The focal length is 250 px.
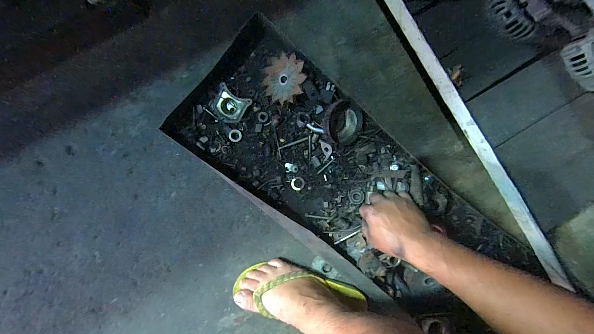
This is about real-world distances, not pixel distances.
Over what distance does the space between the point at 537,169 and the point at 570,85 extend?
16.0 cm

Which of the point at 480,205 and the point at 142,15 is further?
the point at 480,205

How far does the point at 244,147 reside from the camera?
553mm

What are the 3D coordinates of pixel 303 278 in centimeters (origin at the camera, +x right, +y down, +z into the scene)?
(1.3, 22.6, 51.3)

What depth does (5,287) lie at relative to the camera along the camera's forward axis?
0.54 m

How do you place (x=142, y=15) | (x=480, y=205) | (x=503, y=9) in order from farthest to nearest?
(x=480, y=205) > (x=142, y=15) > (x=503, y=9)

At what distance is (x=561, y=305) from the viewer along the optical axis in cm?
26.7

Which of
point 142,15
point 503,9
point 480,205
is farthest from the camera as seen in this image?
point 480,205

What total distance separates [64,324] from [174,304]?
236 millimetres

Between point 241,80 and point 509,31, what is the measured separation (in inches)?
20.08

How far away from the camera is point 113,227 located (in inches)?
22.28

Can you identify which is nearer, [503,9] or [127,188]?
[503,9]

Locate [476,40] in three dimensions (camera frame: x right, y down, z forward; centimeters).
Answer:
(32.1, -22.6, 45.3)

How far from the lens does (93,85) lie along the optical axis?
548 mm

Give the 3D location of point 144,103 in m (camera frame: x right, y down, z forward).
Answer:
(-0.340, -0.141, 0.564)

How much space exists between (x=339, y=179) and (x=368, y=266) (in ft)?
0.61

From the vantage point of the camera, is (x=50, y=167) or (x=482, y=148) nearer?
(x=482, y=148)

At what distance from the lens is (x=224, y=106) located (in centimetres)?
54.5

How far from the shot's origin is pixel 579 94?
18.14 inches

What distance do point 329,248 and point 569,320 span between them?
337mm

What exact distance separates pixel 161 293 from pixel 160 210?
0.591 feet

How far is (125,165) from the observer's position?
568 millimetres

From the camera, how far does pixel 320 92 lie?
0.54m
